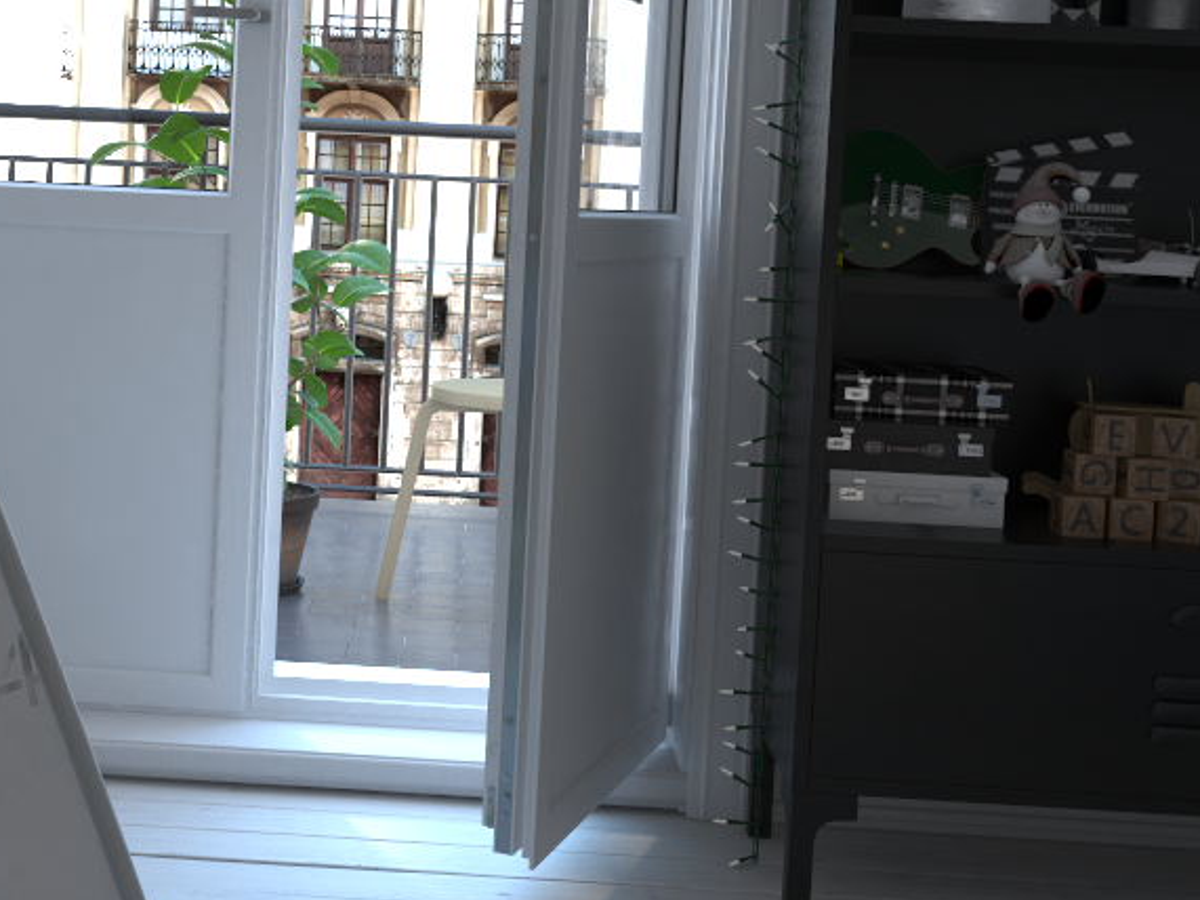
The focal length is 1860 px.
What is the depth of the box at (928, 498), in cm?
235.8
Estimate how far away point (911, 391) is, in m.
2.324
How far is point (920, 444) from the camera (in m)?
2.326
